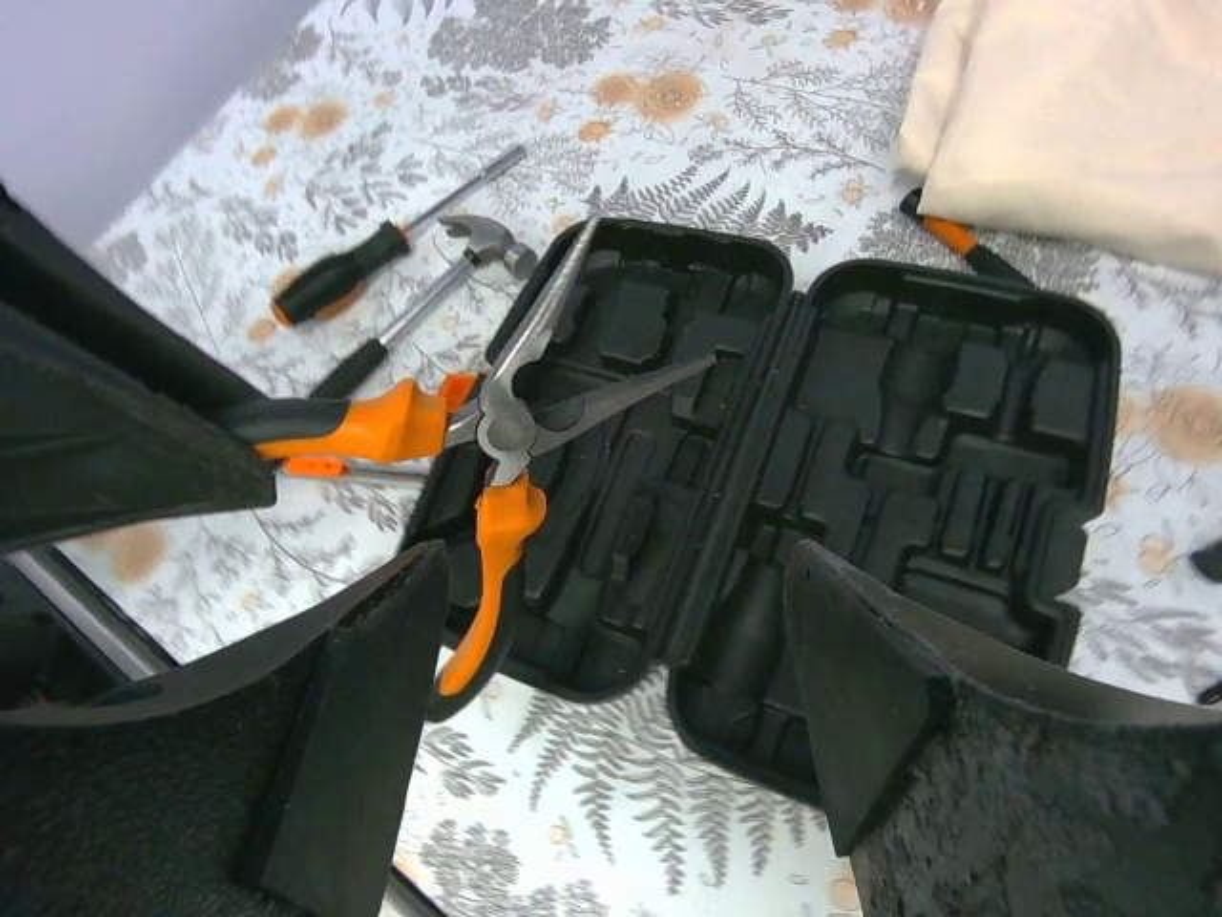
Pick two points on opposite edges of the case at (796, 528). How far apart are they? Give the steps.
True span ~ 24.8 cm
Opposite edges: (755, 779), (841, 264)
Span in the image = sqrt((841 - 755)**2 + (779 - 264)**2) = 522 px
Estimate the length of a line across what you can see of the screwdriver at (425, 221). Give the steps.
True span ~ 19.7 cm
Opposite edges: (277, 320), (524, 156)
Span in the image = sqrt((524 - 277)**2 + (320 - 156)**2) = 296 px
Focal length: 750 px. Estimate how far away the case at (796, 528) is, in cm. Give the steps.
Depth = focal length * true span / span in the image = 750 * 24.8 / 522 = 35.6 cm
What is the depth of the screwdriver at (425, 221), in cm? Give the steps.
Depth = focal length * true span / span in the image = 750 * 19.7 / 296 = 49.9 cm
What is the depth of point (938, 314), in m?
0.381
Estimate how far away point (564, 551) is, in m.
0.369
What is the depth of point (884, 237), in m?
0.418
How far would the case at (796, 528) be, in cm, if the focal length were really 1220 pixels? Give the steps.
Depth = focal length * true span / span in the image = 1220 * 24.8 / 522 = 58.0 cm
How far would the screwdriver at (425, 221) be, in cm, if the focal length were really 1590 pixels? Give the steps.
Depth = focal length * true span / span in the image = 1590 * 19.7 / 296 = 105.8 cm
